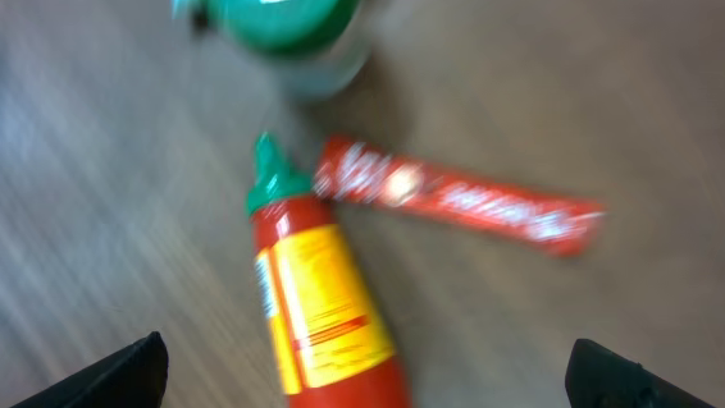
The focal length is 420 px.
the stick packet seen at (455, 198) further than 50 centimeters from cam

nope

does the camera sit more than 35 centimeters from the sauce bottle seen at (327, 324)

nope

What depth would a depth sensor at the camera report for the spot at (598, 97), in cm? Number only.

22.5

